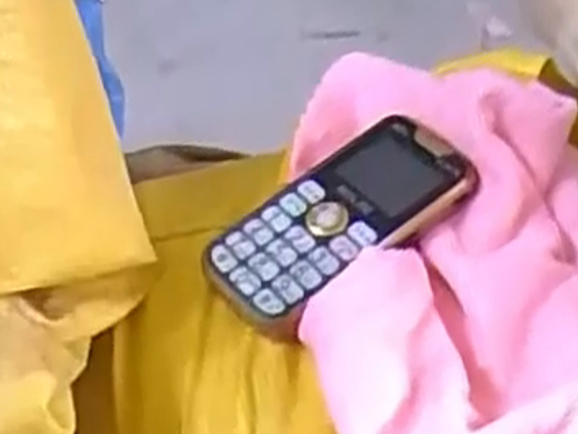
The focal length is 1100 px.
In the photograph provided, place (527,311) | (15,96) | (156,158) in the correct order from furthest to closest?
1. (156,158)
2. (527,311)
3. (15,96)

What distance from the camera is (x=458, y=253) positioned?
505mm

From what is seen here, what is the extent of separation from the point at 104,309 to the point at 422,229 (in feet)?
0.49

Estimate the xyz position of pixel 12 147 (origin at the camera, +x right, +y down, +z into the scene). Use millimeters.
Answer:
(-106, -27, 428)

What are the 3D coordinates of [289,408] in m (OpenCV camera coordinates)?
(0.000, 0.081, 0.465)

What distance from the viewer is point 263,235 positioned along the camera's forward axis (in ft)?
1.62

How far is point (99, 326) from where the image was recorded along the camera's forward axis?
0.49 metres

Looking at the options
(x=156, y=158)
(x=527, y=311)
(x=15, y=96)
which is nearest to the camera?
(x=15, y=96)

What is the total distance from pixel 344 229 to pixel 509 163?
8.4 cm

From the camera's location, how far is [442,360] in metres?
0.45

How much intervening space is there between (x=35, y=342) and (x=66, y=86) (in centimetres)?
10.7

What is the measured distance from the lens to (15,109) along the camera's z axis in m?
0.43

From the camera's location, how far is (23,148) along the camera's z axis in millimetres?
432

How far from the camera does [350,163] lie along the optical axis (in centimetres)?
51.8

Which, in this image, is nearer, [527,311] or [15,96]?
[15,96]

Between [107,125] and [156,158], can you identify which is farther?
[156,158]

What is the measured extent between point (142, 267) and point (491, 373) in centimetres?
16.4

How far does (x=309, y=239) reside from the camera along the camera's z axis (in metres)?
0.49

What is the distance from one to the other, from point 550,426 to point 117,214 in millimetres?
205

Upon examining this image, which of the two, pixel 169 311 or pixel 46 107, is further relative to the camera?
pixel 169 311

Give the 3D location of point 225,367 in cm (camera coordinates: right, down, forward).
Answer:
(-2.7, 6.5, 47.6)

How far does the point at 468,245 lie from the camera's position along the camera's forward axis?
0.51 m

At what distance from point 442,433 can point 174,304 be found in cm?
15.1
